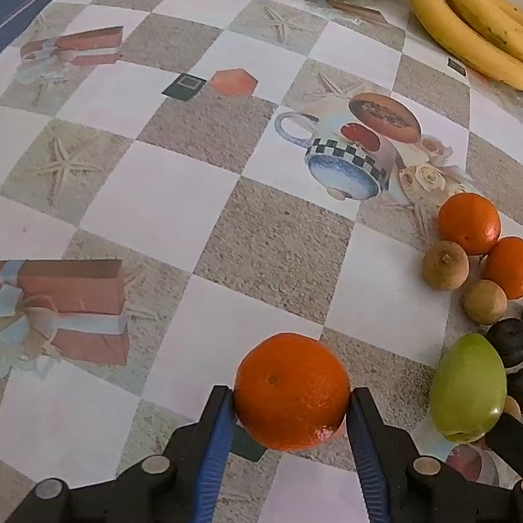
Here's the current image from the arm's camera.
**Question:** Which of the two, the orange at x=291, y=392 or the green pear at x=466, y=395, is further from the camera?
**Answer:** green pear

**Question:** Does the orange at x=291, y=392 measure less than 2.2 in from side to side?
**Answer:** Yes.

